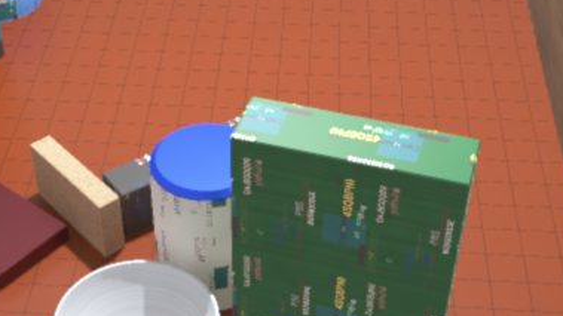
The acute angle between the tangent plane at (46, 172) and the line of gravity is 1°.
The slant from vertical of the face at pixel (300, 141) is 89°.
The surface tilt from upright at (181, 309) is 32°.
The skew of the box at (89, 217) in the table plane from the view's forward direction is 43°.
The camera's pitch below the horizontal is 40°.
